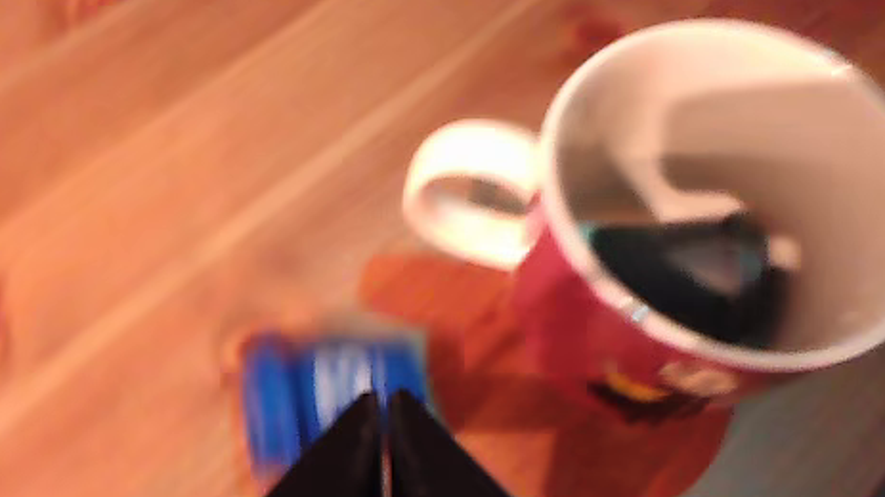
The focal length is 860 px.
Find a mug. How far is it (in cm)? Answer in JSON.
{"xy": [696, 119], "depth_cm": 21.9}
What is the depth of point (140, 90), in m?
0.29
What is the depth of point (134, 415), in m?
0.24
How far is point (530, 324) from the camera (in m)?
0.23
